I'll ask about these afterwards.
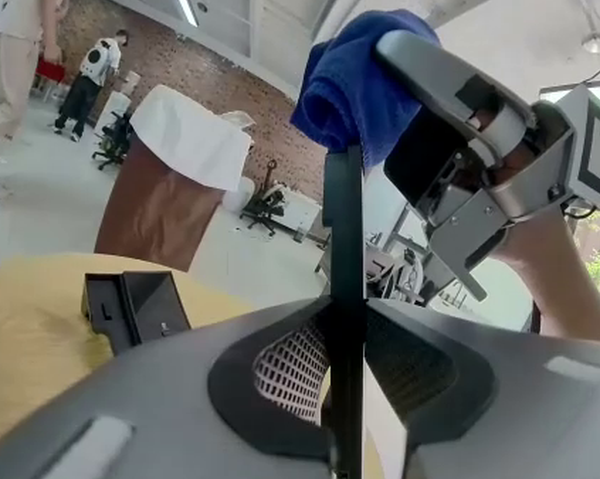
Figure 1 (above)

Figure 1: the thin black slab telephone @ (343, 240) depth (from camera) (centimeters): 11
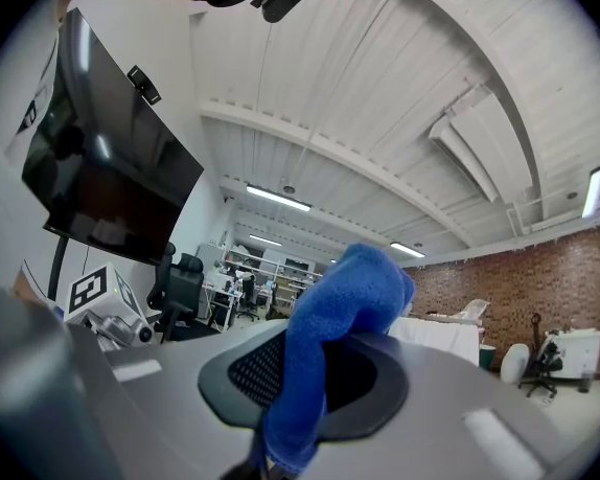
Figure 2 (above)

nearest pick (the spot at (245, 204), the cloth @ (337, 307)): cloth @ (337, 307)
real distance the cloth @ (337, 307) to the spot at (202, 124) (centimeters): 270
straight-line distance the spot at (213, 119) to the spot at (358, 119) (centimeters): 194
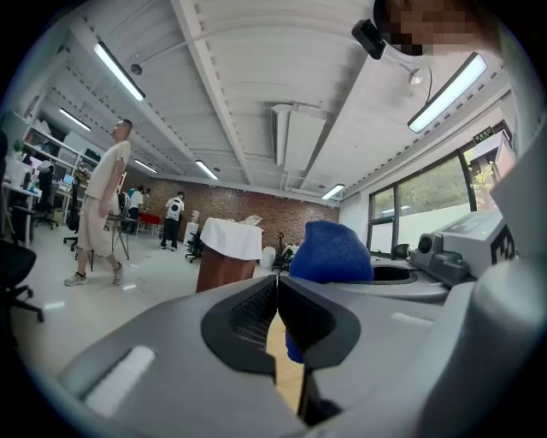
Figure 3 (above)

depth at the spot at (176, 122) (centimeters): 205
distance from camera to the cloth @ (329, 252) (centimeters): 10
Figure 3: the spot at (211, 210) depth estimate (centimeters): 442
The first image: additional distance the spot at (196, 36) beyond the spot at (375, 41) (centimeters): 284
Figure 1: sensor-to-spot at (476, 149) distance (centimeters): 9
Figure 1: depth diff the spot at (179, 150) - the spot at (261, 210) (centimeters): -297
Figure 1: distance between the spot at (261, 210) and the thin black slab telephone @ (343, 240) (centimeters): 360
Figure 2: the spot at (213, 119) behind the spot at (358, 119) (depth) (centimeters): 35
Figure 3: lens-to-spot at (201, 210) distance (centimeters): 441
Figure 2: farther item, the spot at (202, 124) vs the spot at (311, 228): spot at (311, 228)
